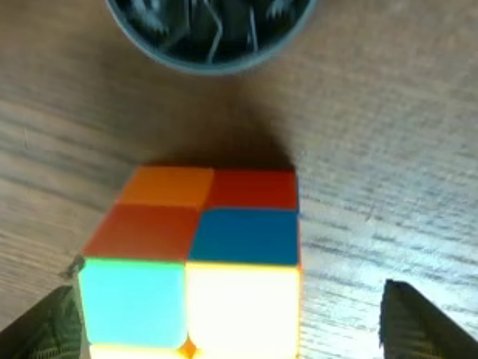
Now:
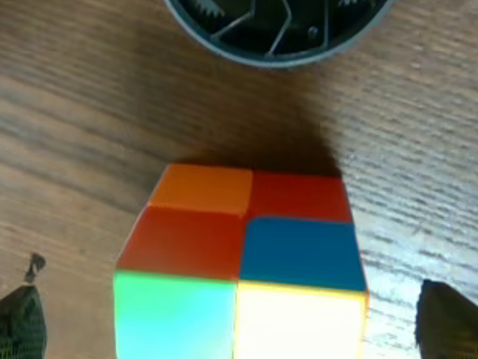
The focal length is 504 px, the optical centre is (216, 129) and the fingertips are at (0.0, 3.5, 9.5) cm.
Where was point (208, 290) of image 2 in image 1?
[165, 272]
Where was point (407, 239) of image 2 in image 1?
[361, 225]
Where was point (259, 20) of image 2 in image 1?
[195, 33]
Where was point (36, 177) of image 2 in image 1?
[20, 185]
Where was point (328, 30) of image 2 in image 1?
[256, 38]
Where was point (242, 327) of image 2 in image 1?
[193, 303]
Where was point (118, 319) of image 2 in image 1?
[85, 302]
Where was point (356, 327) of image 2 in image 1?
[292, 297]
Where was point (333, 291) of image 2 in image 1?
[271, 266]
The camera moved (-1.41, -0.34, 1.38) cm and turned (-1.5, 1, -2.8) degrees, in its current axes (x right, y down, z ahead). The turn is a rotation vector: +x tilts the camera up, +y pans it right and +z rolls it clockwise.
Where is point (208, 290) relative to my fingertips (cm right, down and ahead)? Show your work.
In image 1: (165, 272)
Lens distortion: small
Corrected for the turn = (165, 272) rotated by (1.5, -1, 2.8) degrees = (150, 255)
Disparity in x = 150 - 208 = -58 px
Pixels from centre = 150 - 216 = -66 px
Depth = (focal length · move right - pixels from centre · move ahead) / disparity = (504 · (-1.41) - (-66) · 1.38) / (-58) = (-710.64 - (-91.08)) / (-58) = -619.56 / (-58) = 10.7 cm
Right of the camera = (x - centre x) · depth / focal length = (208 - 216) · 10.7 / 504 = -0.2 cm
Down from the camera = (y - centre y) · depth / focal length = (290 - 129) · 10.7 / 504 = 3.4 cm
Offset = (right, down, depth) - fingertips = (-0.2, 3.4, 10.7) - (0.0, 3.5, 9.5) = (-0.2, -0.1, 1.2) cm
Between the fingers? maybe
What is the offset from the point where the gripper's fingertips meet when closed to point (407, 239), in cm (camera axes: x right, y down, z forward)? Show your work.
In image 1: (361, 225)
Lens distortion: small
Corrected for the turn = (361, 225) rotated by (1.5, -1, 2.8) degrees = (346, 218)
Disparity in x = 346 - 407 = -61 px
Pixels from centre = 346 - 216 = 130 px
Depth = (focal length · move right - pixels from centre · move ahead) / disparity = (504 · (-1.41) - 130 · 1.38) / (-61) = (-710.64 - 179.4) / (-61) = -890.04 / (-61) = 14.6 cm
Right of the camera = (x - centre x) · depth / focal length = (407 - 216) · 14.6 / 504 = 5.5 cm
Down from the camera = (y - centre y) · depth / focal length = (239 - 129) · 14.6 / 504 = 3.2 cm
Offset = (right, down, depth) - fingertips = (5.5, 3.2, 14.6) - (0.0, 3.5, 9.5) = (5.5, -0.3, 5.1) cm
Between the fingers? no
